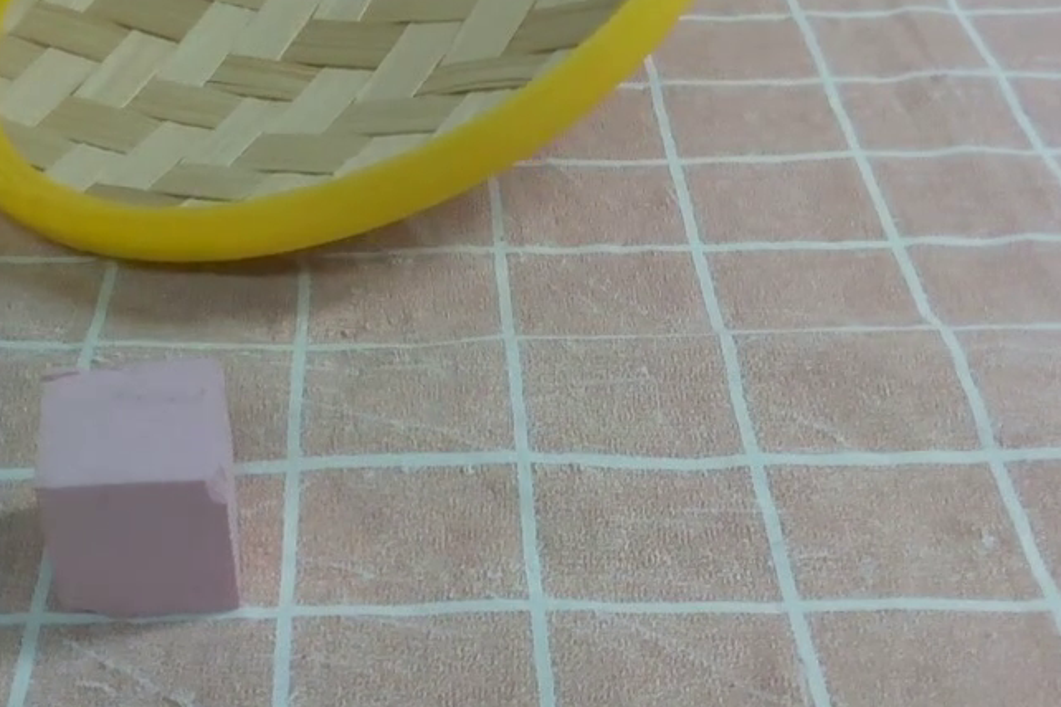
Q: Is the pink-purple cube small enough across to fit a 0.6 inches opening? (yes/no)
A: no
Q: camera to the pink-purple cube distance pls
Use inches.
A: about 10 inches
